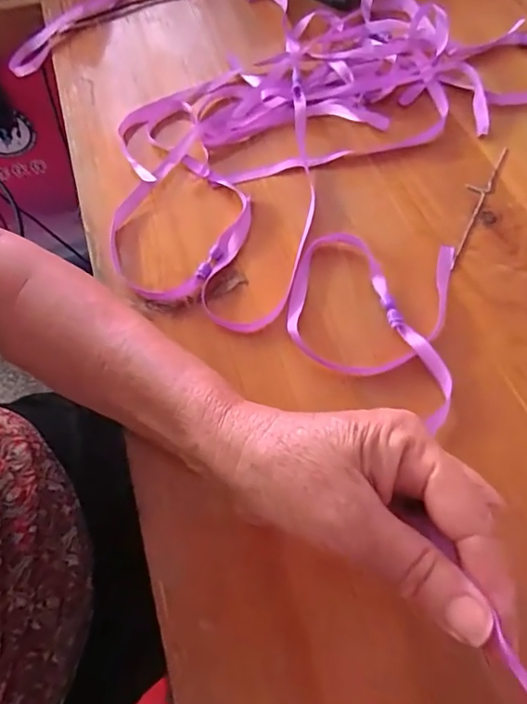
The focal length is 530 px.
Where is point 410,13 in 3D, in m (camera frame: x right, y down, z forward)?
(0.135, -0.312, 0.468)

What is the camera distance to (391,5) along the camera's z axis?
48.2 cm

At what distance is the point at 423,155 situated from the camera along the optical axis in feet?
1.33

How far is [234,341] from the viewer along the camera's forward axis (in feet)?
1.14

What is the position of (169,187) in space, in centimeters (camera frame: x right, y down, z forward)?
(-7.5, -13.1, 40.5)

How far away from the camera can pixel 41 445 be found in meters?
0.46

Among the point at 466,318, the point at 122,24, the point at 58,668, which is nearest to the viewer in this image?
the point at 466,318

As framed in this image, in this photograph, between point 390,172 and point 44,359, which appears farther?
point 390,172

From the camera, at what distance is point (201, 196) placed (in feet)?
1.30

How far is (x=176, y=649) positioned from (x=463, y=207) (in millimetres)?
327

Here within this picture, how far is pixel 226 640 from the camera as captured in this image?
0.28 meters

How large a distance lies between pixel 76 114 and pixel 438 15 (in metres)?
0.32

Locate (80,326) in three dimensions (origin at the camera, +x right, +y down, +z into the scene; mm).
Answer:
(-98, -14, 279)

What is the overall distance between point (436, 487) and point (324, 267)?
0.630 feet

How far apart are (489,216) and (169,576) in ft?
1.01

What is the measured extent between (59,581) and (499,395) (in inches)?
12.95

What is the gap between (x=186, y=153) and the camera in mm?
406

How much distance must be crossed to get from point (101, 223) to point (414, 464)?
29.0cm

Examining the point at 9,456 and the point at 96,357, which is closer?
the point at 96,357

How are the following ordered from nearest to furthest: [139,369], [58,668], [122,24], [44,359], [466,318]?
[139,369] < [44,359] < [466,318] < [58,668] < [122,24]

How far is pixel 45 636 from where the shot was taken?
0.37 metres

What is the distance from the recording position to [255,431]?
224 millimetres

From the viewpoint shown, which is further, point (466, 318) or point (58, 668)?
point (58, 668)
